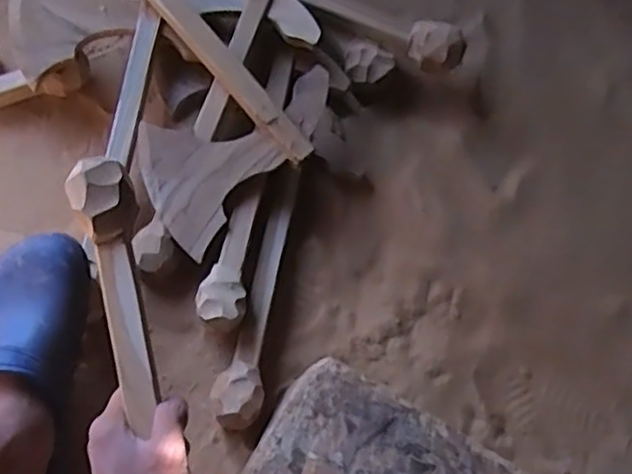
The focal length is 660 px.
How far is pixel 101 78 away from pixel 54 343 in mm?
369

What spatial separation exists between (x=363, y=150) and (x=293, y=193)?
4.44 inches

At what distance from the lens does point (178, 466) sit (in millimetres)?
430

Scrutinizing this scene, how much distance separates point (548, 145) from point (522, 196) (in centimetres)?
7.9

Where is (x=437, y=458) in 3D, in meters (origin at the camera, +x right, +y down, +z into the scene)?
(0.098, 0.181, 0.542)

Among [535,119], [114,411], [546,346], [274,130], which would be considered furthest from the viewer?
[535,119]

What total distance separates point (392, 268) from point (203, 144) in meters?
0.26

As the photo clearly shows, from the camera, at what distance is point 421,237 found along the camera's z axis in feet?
2.60

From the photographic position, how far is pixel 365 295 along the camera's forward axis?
76.1 centimetres

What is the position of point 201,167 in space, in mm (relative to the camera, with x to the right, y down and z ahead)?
(-123, -73, 696)

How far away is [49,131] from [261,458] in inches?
18.36

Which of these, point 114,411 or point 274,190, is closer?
point 114,411

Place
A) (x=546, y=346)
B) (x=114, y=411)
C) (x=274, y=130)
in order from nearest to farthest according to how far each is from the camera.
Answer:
(x=114, y=411)
(x=274, y=130)
(x=546, y=346)

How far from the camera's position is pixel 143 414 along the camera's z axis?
0.46 metres

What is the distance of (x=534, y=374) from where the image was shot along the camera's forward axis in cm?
76.3

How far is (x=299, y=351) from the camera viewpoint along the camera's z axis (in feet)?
2.35

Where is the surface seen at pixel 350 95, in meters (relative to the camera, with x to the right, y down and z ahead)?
(0.038, -0.168, 0.822)

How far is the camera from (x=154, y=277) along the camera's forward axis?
698 mm

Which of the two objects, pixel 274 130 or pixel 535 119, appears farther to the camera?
pixel 535 119

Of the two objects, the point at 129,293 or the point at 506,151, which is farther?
the point at 506,151

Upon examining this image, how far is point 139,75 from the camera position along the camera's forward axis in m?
0.71

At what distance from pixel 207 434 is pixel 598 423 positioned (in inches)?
16.86

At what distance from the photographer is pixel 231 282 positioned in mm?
660
